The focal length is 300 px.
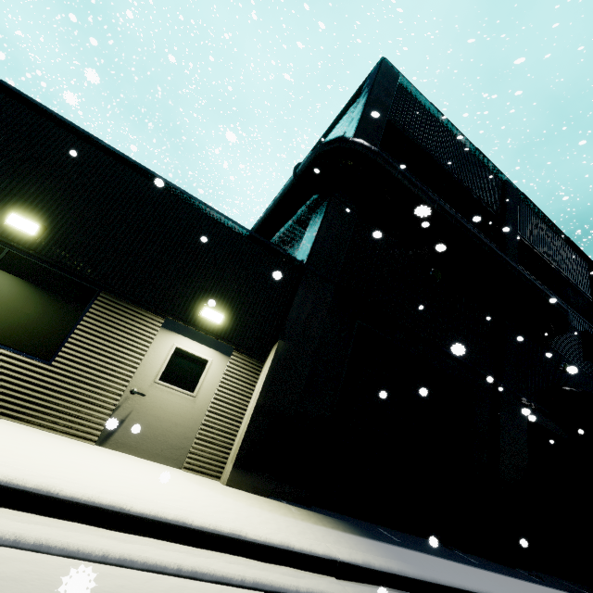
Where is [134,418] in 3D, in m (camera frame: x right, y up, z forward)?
(-2.85, -2.15, 5.22)

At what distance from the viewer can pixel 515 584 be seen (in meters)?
6.18

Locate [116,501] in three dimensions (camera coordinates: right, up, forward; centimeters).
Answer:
(-175, -200, 288)

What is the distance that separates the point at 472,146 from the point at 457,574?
15.0 meters

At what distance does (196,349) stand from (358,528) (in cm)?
480

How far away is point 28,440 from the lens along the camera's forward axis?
387 centimetres

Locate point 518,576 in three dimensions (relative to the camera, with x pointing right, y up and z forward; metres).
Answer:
(5.38, -6.79, 7.18)

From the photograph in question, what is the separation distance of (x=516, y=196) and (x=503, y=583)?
14743mm

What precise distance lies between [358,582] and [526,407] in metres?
10.2

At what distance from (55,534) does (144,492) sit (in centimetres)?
121

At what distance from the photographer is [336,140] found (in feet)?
27.4

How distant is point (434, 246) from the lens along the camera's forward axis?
10.5 metres

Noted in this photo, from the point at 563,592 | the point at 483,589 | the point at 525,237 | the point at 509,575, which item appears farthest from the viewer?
the point at 525,237

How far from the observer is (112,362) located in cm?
523

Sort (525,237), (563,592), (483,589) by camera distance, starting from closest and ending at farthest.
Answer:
(483,589)
(563,592)
(525,237)

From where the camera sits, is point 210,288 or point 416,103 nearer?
point 210,288

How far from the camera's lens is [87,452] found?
431 cm

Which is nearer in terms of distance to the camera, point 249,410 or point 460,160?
point 249,410

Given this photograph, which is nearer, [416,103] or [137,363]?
[137,363]

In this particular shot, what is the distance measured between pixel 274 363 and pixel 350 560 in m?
3.44

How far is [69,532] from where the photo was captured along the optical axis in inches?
99.1

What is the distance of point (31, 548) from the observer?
2260 mm

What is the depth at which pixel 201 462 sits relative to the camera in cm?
549
